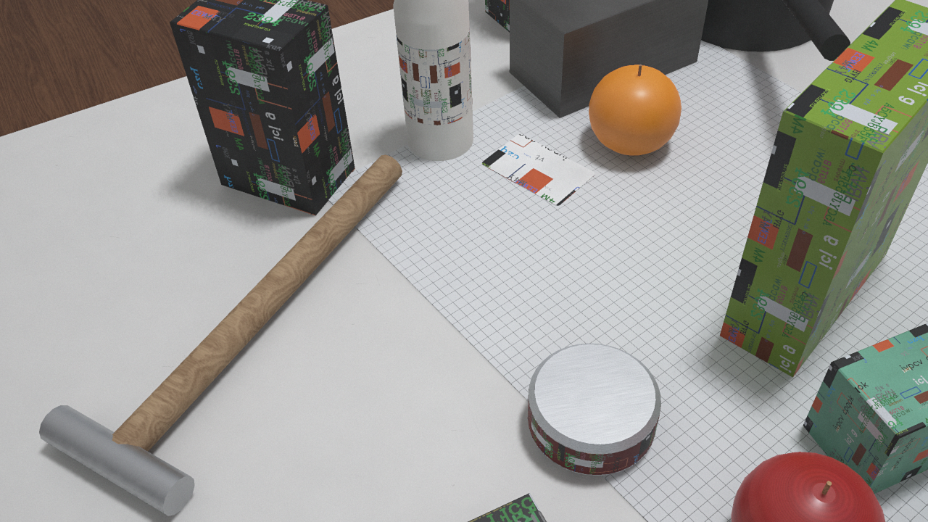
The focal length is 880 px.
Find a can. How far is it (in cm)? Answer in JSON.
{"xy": [593, 409], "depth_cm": 55.7}
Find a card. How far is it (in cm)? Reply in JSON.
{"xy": [539, 169], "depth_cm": 76.7}
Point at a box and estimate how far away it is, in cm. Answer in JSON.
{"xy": [834, 191], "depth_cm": 49.7}
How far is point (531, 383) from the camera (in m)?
0.576
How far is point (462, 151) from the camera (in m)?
0.782
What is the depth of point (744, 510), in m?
0.487
